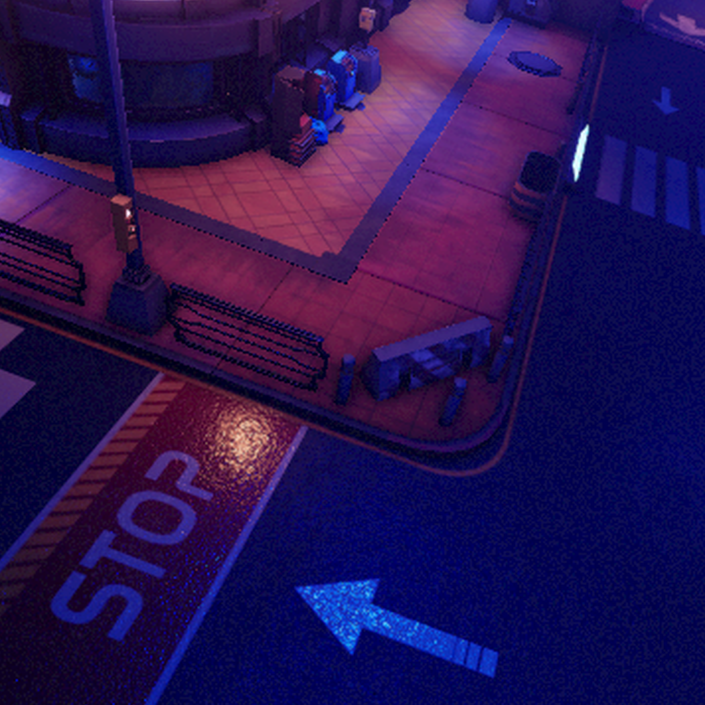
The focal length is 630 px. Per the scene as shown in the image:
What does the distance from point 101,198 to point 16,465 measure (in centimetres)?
655

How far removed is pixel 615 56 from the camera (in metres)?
27.1

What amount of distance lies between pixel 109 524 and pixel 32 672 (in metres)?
2.00

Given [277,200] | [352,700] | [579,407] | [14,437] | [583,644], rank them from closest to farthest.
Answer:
[352,700]
[583,644]
[14,437]
[579,407]
[277,200]

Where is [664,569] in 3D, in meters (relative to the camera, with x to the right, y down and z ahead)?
(5.06, 3.52, 9.55)

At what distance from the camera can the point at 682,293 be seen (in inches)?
598

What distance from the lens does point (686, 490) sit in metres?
10.8

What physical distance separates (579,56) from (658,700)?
81.3 feet

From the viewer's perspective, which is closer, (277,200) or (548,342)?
(548,342)

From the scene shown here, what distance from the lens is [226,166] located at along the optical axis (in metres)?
15.6

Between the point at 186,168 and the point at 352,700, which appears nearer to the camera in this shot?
the point at 352,700

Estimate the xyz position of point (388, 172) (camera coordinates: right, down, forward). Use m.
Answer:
(1.01, -4.58, 16.59)

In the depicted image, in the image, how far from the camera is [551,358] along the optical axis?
12.8 metres

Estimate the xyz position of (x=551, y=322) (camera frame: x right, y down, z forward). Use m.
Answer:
(4.44, -0.63, 13.59)

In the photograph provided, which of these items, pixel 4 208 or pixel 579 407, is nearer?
pixel 579 407

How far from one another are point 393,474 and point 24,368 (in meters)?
6.19

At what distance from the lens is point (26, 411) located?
10167 millimetres

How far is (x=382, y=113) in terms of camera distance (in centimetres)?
1891

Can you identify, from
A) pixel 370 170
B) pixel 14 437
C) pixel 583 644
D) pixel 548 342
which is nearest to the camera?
pixel 583 644

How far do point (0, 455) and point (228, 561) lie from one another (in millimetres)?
3677

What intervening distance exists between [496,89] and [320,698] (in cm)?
1995

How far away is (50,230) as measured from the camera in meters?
13.0

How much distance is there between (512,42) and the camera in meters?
25.3
